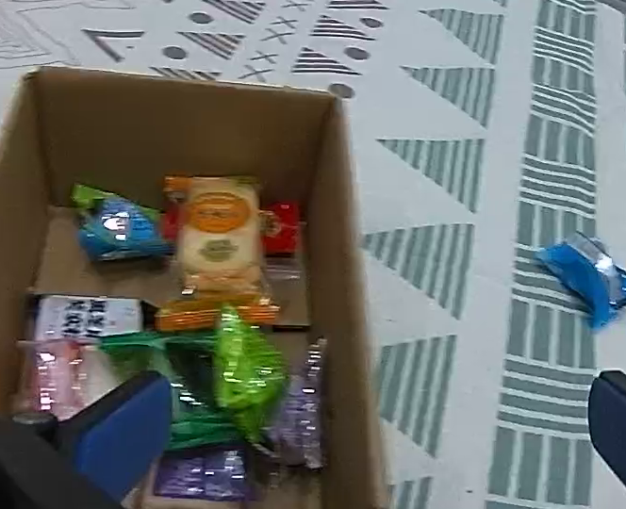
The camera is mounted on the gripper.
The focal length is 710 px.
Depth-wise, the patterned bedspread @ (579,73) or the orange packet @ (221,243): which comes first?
the orange packet
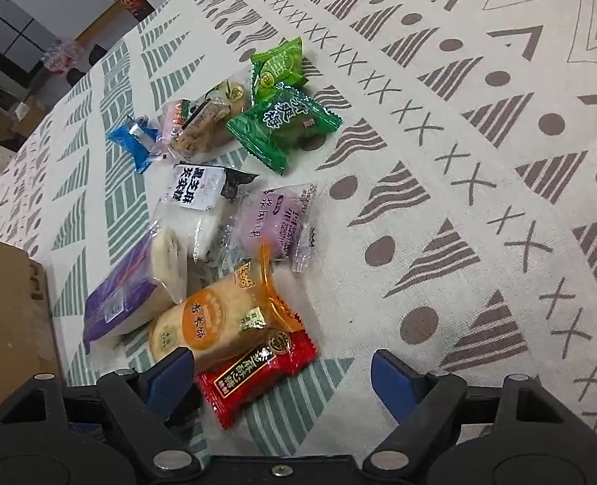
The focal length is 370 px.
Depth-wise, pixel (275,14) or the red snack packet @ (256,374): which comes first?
the red snack packet @ (256,374)
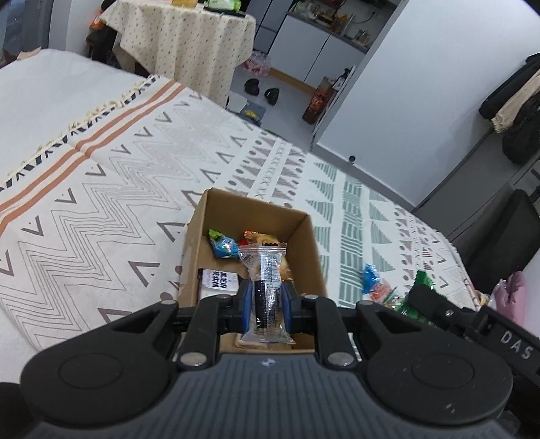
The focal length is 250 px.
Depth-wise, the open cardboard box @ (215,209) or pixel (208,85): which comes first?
the open cardboard box @ (215,209)
